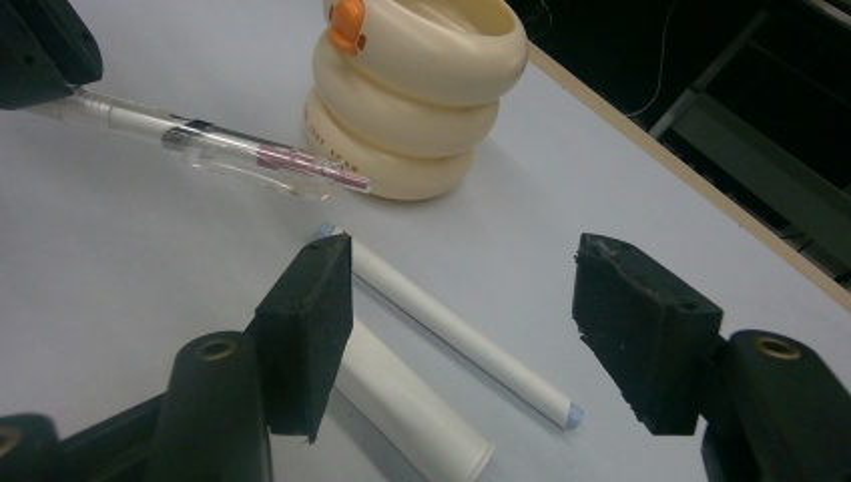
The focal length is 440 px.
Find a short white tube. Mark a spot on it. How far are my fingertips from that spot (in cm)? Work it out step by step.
Where the fingertips would meet: at (459, 265), depth ≈ 11.2 cm
Short white tube: at (444, 446), depth ≈ 14.8 cm
Ahead = object depth - fingertip depth = 14.8 - 11.2 = 3.6 cm
Right of the fingertips ≈ -0.2 cm
Down from the fingertips ≈ 6.4 cm
Distance = sqrt(ahead^2 + right^2 + down^2) = sqrt(3.6^2 + (-0.2)^2 + 6.4^2) = 7.3 cm
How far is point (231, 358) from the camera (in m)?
0.064
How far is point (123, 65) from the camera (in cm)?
24.3
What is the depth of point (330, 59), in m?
0.204
